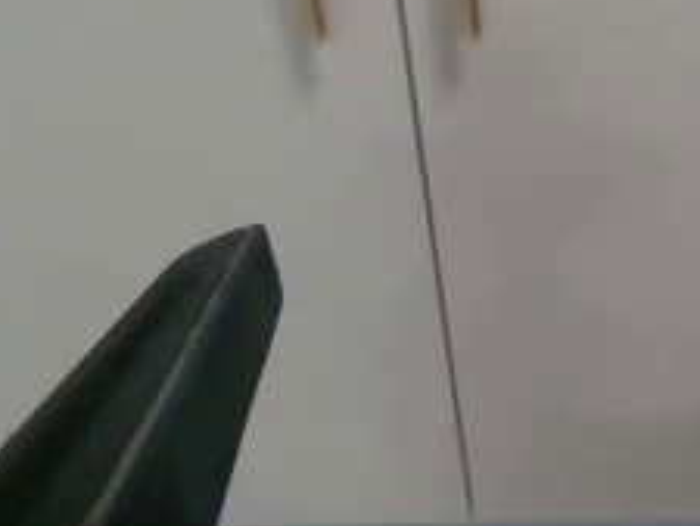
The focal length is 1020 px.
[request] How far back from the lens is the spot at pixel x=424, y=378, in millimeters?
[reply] The camera is 706 millimeters from the spot at pixel x=424, y=378.
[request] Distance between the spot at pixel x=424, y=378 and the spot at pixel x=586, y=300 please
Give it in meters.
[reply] roughly 0.131 meters
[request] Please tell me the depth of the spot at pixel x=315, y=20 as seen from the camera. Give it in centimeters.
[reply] It's 52.6 centimeters away.
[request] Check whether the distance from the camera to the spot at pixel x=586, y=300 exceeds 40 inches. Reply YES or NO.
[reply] NO.
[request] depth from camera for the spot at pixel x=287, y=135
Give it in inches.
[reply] 23.5 inches from the camera.
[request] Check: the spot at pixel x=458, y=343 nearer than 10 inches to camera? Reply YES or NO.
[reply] NO.
